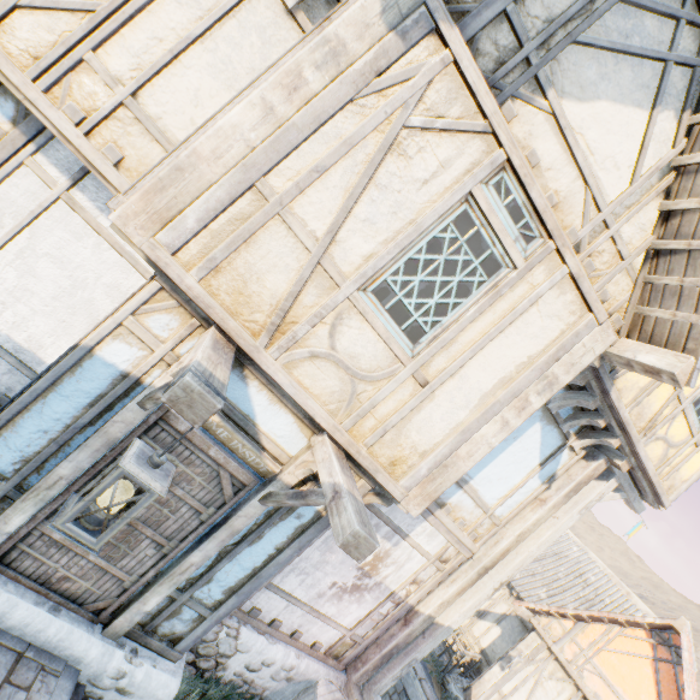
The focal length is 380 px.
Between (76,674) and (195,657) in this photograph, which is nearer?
(76,674)

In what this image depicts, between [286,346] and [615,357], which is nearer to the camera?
[286,346]

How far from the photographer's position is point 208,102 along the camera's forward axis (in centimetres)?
380

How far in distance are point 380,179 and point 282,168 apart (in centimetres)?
82

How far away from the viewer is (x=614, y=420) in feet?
18.7

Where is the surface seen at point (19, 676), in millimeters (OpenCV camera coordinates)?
(-2810, 2782, 3379)

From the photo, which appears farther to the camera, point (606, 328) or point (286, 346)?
point (606, 328)

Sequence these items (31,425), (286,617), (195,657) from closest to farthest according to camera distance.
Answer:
(31,425) < (195,657) < (286,617)

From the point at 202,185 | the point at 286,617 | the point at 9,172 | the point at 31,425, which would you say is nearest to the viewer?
the point at 202,185

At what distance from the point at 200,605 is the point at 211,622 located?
265mm

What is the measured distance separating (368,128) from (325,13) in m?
1.78

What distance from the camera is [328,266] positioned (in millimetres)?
3300

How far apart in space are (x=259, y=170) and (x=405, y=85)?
53.2 inches

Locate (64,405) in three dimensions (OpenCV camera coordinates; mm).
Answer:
(-2441, 475, 3360)

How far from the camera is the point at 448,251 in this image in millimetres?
3525

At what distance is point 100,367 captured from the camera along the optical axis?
3.34 meters

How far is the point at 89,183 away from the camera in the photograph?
4.26m

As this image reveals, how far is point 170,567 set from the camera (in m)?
3.94

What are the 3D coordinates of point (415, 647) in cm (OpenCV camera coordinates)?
(116, 519, 675)

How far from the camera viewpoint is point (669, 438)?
6.04m

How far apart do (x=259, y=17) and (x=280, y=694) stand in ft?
29.1

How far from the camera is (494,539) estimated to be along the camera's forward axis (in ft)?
21.5

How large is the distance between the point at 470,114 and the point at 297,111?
4.83 ft
